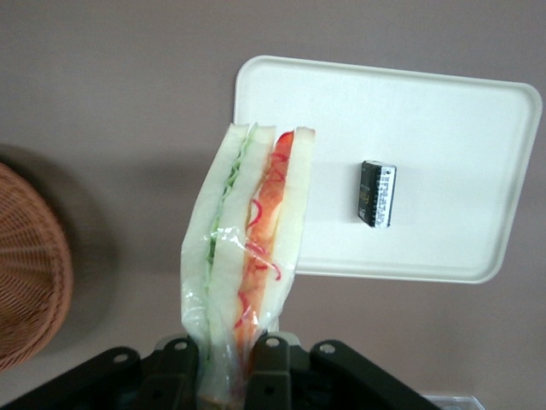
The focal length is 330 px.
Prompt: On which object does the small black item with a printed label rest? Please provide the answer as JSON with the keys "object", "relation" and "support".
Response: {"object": "small black item with a printed label", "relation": "on", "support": "white tray"}

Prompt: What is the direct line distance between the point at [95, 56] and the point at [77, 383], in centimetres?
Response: 39.9 cm

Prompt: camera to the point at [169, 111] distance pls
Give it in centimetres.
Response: 40.2 cm

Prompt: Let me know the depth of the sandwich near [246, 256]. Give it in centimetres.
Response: 13.5 cm

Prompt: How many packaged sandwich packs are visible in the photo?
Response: There is one packaged sandwich pack visible.

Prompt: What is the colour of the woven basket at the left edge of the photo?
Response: The woven basket is reddish brown.

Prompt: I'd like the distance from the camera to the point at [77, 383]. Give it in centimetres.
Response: 9.4 cm

